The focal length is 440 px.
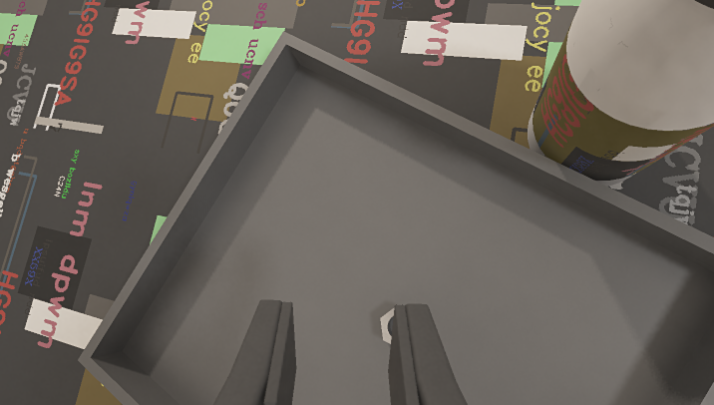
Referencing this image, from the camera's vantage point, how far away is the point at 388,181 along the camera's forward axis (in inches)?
8.35

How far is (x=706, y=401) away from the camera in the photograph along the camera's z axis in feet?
0.505

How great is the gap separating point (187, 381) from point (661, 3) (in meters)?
0.231

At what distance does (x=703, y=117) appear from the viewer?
0.373ft

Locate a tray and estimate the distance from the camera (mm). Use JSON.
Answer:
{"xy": [444, 230], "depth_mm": 203}

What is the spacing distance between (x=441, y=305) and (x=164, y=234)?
0.441ft

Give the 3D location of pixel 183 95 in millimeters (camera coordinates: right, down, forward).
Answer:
(-100, -62, 250)

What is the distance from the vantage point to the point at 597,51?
115mm

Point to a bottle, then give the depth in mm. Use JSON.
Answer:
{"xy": [648, 64], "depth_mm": 106}

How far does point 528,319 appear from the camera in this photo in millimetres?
189

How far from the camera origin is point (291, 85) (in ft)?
0.763

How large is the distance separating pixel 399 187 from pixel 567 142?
7.6 centimetres

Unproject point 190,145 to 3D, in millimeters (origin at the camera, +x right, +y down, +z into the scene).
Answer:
(-93, -32, 243)

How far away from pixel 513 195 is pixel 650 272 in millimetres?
60

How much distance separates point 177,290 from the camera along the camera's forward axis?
0.226 meters

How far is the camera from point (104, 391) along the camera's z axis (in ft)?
0.748
